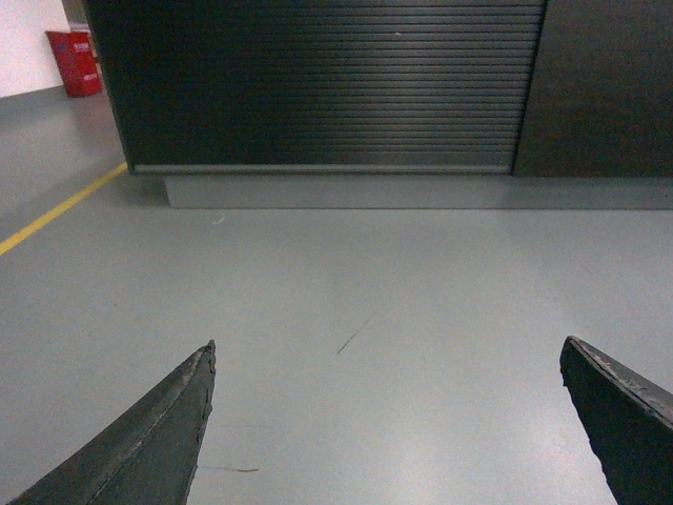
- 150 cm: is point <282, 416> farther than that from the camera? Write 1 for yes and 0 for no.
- 0
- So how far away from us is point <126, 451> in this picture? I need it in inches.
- 3 in.
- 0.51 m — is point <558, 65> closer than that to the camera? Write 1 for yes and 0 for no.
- 0
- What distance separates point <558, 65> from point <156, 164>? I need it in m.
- 1.33 m.
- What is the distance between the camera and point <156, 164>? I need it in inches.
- 58 in.
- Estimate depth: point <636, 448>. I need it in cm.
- 7 cm.
